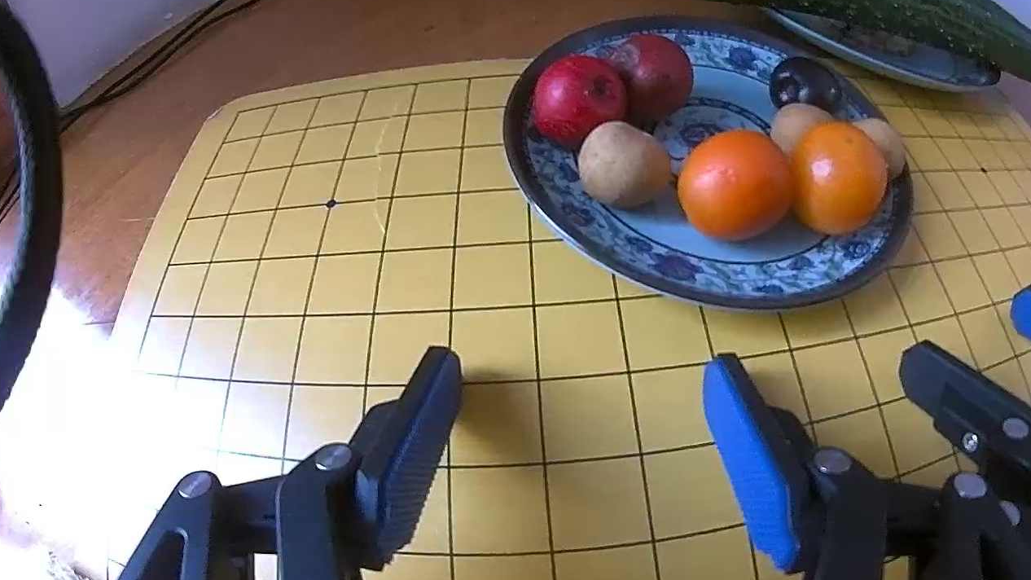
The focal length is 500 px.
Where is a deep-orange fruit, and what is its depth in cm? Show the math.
Location: (733, 185)
Opposite edges: (717, 133), (752, 236)
Span in pixels = sqrt((752 - 717)^2 + (236 - 133)^2) = 109 px
Real span ≈ 3.0 cm
Distance = focal length * real span / span in pixels = 500 * 3.0 / 109 = 13.8 cm
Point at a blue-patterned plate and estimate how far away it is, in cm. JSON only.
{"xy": [792, 265], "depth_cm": 13.9}
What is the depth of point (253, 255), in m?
0.15
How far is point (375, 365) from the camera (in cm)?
12.5
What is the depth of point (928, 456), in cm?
10.6
